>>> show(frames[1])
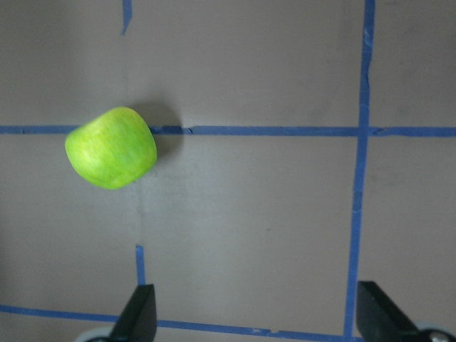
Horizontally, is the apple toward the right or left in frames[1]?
Left.
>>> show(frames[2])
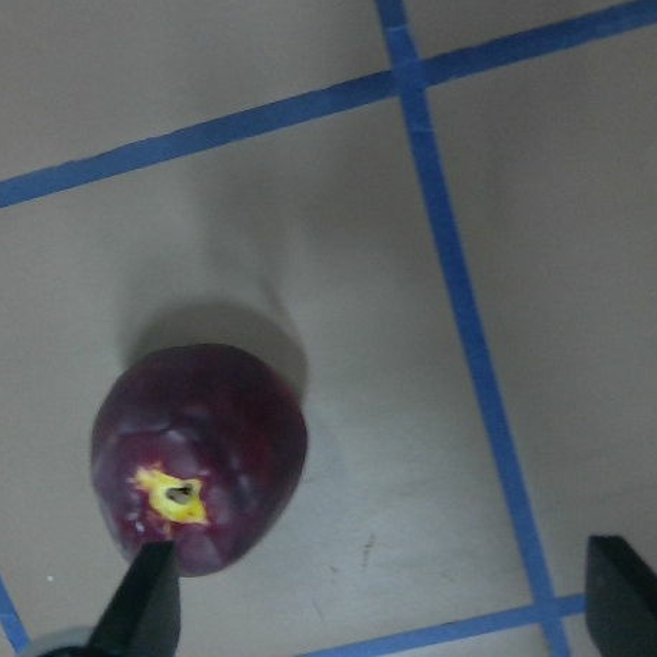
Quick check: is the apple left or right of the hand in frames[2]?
Left.
